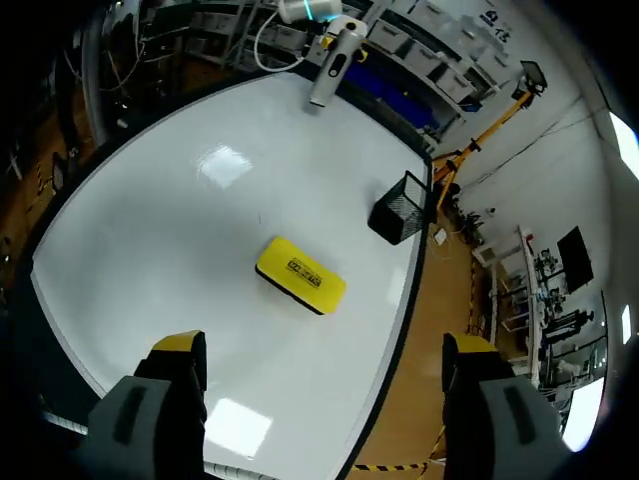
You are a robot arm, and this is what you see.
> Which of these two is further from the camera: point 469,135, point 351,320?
point 469,135
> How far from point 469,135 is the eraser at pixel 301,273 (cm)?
around 240.4 cm
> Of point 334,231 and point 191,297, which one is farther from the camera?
point 334,231
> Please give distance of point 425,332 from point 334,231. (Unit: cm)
around 140.3 cm
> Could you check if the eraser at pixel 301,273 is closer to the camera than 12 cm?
no
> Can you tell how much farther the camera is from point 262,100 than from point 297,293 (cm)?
around 16.7 cm
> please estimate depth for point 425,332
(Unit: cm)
around 132.6 cm
